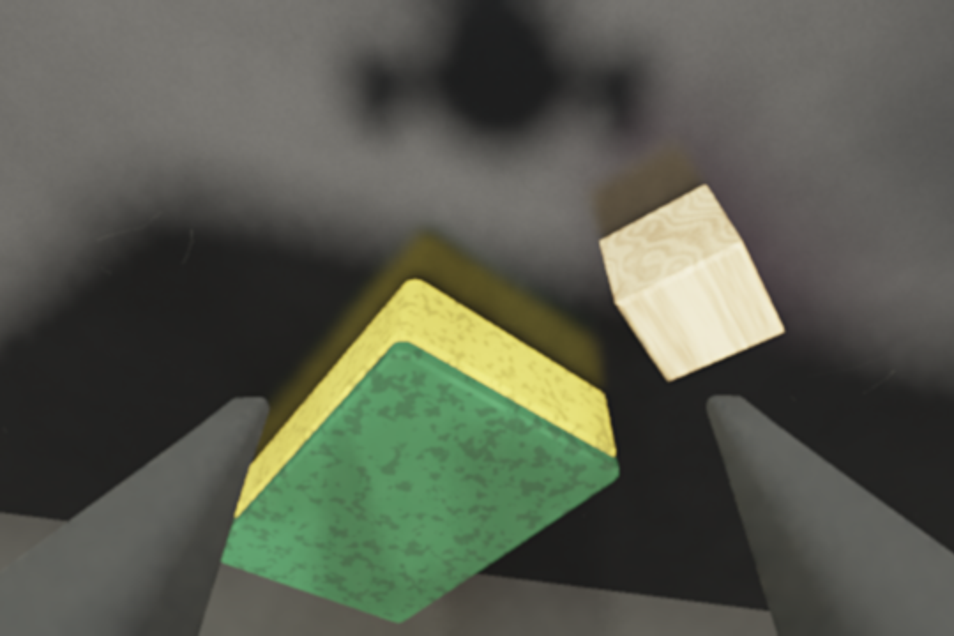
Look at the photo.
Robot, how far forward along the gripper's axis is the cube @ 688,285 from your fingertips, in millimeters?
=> ~33mm
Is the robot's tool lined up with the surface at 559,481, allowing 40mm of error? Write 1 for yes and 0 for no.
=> 0
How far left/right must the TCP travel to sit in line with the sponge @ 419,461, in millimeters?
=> left: 19mm
